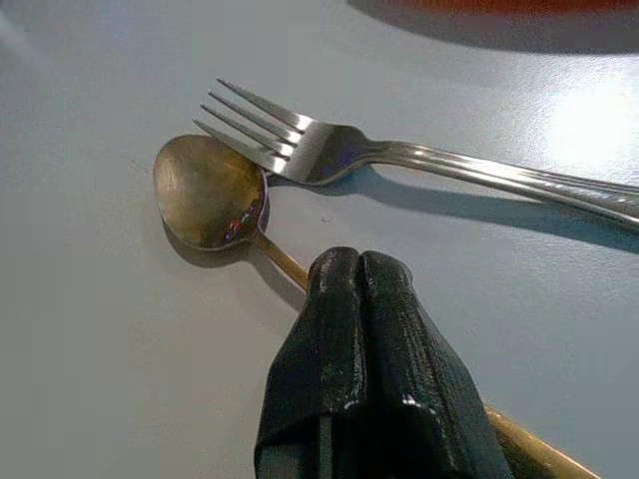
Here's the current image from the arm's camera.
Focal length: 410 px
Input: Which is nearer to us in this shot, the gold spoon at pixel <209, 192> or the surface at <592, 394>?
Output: The surface at <592, 394>.
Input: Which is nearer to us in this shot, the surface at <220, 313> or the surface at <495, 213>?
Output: The surface at <495, 213>.
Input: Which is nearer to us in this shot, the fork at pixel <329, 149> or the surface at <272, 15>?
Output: The fork at pixel <329, 149>.
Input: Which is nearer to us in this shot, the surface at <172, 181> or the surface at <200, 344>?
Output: The surface at <200, 344>.
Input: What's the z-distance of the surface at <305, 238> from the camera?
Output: Roughly 130 millimetres.
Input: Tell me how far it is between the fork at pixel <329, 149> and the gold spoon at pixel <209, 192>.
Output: Roughly 45 millimetres.
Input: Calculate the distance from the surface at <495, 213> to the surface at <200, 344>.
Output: Roughly 97 millimetres.
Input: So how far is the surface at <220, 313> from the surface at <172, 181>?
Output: Roughly 55 millimetres.
